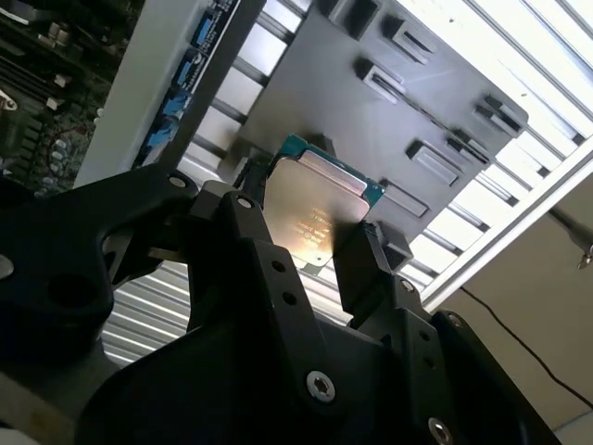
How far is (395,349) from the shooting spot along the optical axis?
89 mm

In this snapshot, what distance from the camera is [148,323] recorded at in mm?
465

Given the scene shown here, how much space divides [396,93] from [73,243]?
28.0 centimetres

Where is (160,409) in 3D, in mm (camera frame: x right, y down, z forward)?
(-21, 29, 55)

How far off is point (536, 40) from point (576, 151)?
4.88 inches

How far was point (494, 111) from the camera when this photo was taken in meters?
0.309

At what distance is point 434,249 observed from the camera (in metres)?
0.420

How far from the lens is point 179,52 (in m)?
0.146

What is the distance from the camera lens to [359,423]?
0.067 m

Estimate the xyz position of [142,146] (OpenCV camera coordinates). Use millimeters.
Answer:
(-78, -39, 186)

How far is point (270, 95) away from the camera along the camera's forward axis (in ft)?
1.036

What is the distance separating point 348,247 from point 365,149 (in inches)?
8.43

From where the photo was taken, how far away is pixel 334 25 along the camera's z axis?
0.947ft

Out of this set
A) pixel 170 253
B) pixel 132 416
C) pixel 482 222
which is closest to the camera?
pixel 132 416

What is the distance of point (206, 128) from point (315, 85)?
0.106 metres

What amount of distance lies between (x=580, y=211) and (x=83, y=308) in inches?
30.30

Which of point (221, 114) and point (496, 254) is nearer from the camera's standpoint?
point (221, 114)

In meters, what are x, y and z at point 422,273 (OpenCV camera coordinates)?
(0.152, 0.061, 0.437)

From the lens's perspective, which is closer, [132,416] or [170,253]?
[132,416]

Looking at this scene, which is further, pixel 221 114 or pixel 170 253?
pixel 221 114

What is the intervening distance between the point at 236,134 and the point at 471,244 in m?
0.288

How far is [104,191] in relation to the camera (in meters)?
0.088

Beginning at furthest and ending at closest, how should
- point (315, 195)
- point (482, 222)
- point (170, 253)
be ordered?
point (482, 222) > point (315, 195) > point (170, 253)
